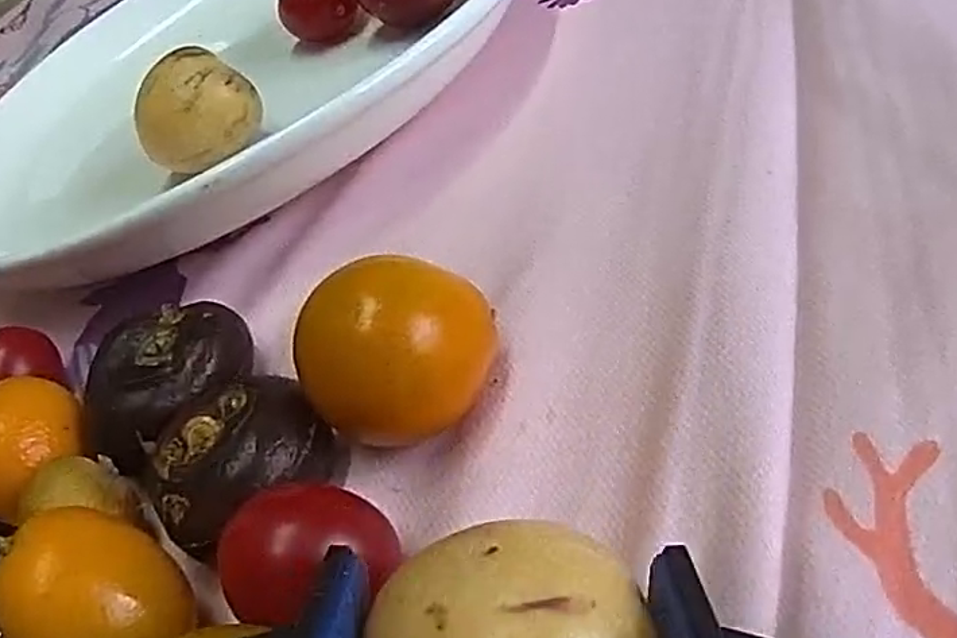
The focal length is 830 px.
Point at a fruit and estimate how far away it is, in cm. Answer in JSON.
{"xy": [396, 344], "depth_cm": 14.9}
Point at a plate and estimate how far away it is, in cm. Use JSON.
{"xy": [51, 192], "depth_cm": 29.8}
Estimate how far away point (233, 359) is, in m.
0.18
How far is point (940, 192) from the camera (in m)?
0.16
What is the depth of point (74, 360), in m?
0.23
